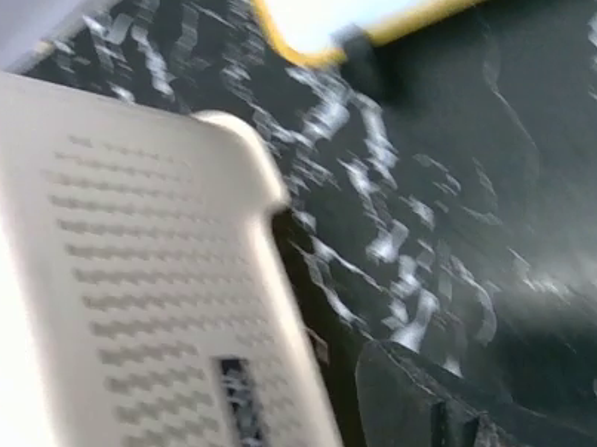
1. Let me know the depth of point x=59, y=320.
About 0.205 m.
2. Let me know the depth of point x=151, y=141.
About 0.289 m.
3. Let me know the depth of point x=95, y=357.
About 0.210 m.
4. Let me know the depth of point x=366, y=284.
About 0.339 m.
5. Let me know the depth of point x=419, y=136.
About 0.333 m.
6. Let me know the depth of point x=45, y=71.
About 0.483 m.
